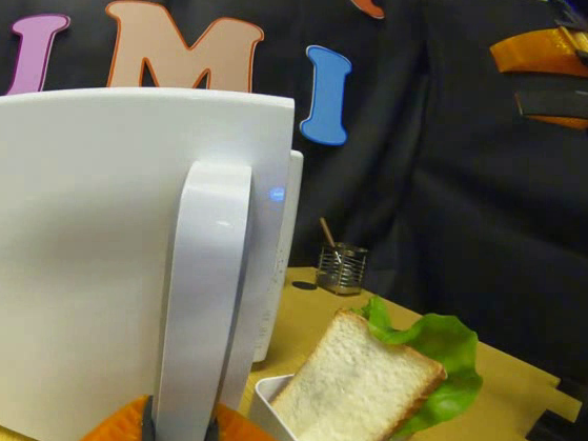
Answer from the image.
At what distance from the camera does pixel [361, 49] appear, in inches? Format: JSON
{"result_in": 33.0}
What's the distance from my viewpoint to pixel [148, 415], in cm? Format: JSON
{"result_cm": 9.8}
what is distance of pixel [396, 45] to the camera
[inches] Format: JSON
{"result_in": 35.8}
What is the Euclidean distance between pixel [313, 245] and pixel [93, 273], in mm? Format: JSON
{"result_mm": 716}
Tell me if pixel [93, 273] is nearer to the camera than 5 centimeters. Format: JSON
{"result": false}
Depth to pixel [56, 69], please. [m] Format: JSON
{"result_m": 0.453}
